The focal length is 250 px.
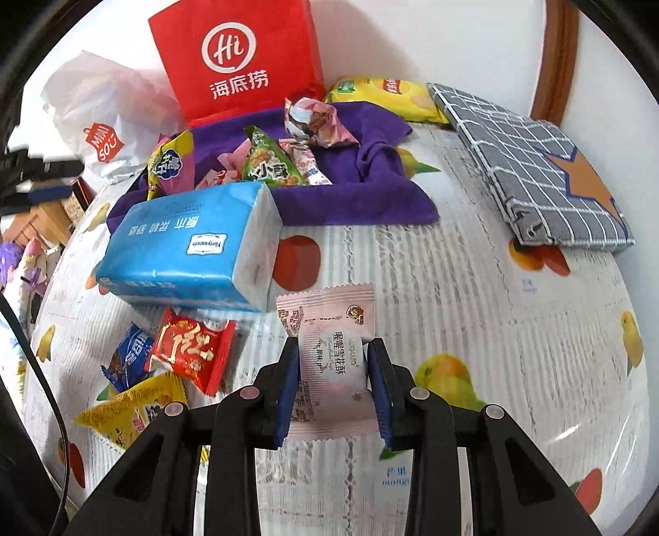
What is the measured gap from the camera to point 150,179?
0.742 feet

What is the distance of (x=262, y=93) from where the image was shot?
0.281 m

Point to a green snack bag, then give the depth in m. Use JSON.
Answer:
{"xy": [270, 167], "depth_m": 0.197}

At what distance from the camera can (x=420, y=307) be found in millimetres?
169

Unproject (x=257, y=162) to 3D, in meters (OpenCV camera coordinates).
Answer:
(-0.066, -0.102, 0.194)

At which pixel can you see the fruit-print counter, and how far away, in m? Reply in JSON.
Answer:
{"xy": [474, 313], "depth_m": 0.162}

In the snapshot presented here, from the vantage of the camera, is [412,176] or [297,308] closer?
[297,308]

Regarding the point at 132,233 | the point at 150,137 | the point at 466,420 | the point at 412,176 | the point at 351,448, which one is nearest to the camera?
the point at 466,420

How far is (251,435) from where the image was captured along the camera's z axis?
2.49 inches

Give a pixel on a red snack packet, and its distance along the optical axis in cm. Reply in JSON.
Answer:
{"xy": [192, 355], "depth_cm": 14.4}

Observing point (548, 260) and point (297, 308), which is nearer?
point (297, 308)

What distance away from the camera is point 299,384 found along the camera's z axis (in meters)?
0.105

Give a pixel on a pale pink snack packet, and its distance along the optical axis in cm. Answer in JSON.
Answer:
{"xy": [330, 355], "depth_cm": 10.6}

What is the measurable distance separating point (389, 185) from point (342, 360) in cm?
14.5

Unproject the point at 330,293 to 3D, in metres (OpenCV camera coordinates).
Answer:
(-0.002, 0.007, 0.127)

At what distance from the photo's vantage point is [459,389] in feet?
0.449

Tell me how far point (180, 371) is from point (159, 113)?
424mm

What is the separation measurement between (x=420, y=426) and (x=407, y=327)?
0.330 ft

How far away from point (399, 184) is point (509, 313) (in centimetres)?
13.5

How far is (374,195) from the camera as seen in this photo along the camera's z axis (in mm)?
190

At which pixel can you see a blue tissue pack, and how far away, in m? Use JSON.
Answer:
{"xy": [190, 252], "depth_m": 0.139}

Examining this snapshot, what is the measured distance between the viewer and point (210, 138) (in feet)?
1.069
